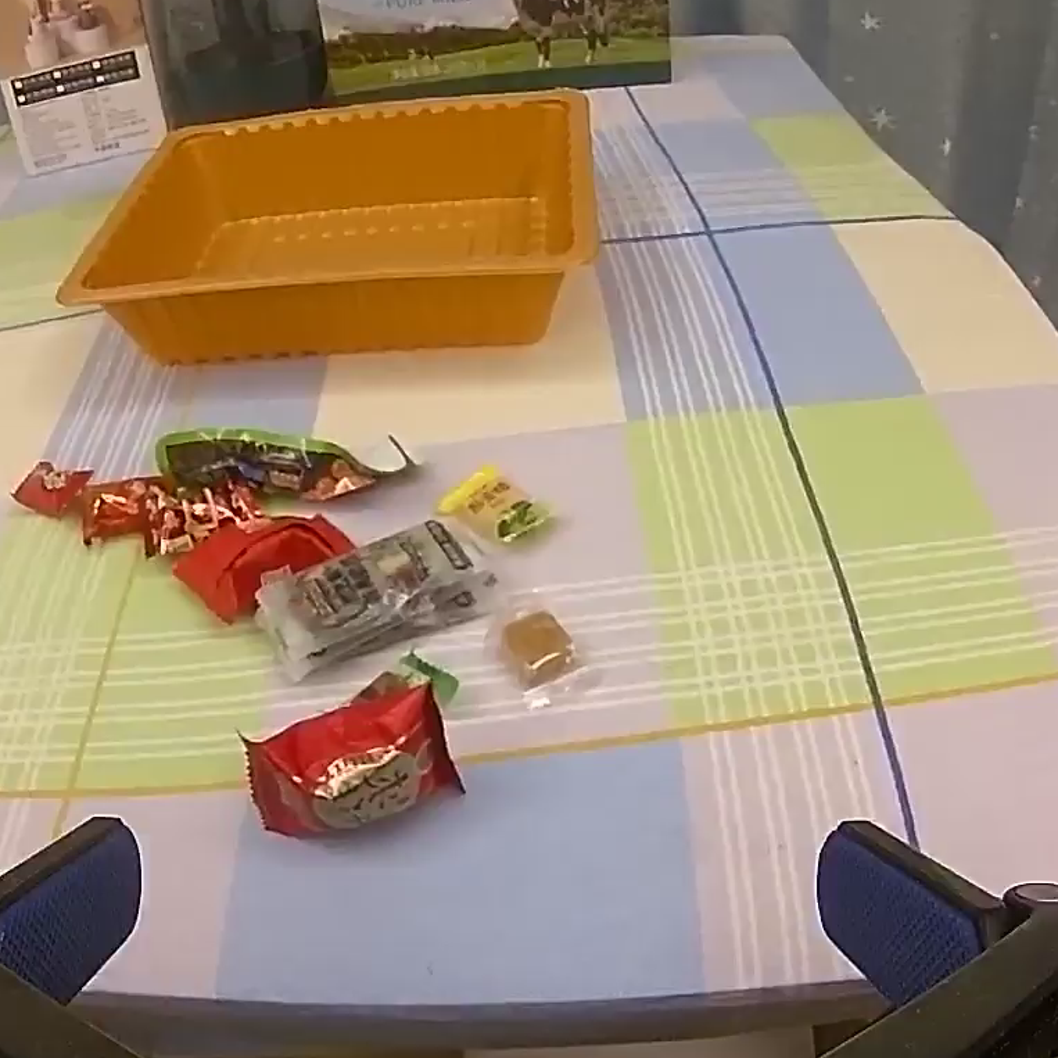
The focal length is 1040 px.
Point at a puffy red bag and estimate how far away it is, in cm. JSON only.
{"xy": [352, 774], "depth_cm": 30.6}
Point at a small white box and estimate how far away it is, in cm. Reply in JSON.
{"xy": [75, 46], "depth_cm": 71.2}
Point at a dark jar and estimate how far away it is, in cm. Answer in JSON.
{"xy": [241, 25], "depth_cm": 72.2}
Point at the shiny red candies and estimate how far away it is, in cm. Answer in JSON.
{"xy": [124, 504], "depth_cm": 44.2}
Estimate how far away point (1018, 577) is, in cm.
37.8
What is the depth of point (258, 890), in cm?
32.3
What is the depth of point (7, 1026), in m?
0.065
